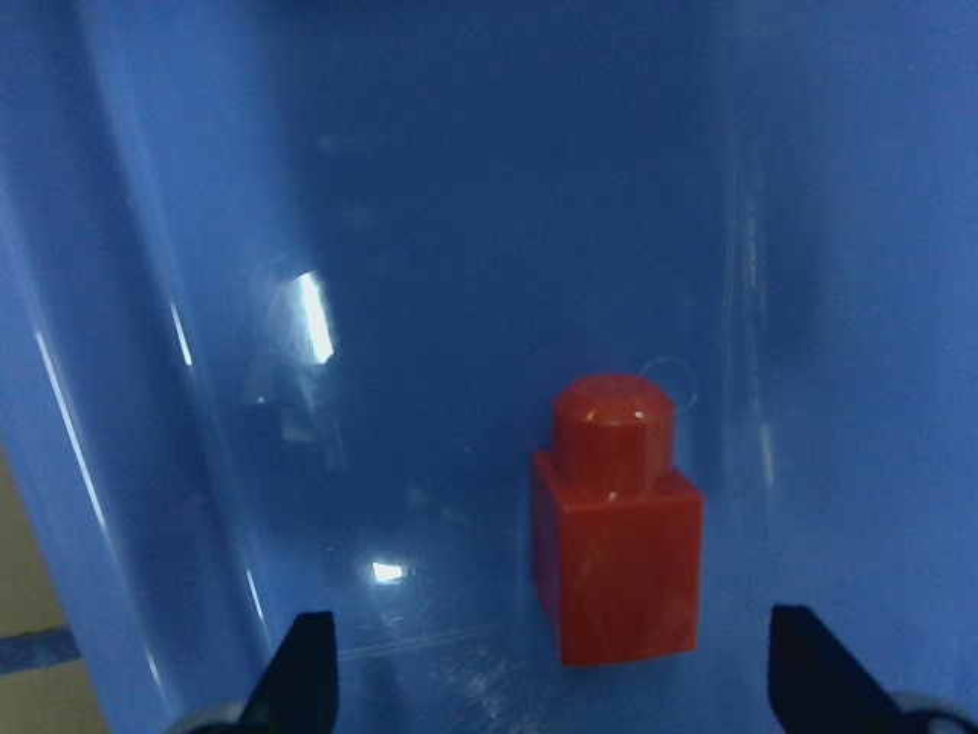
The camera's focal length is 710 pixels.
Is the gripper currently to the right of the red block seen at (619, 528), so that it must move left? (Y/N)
N
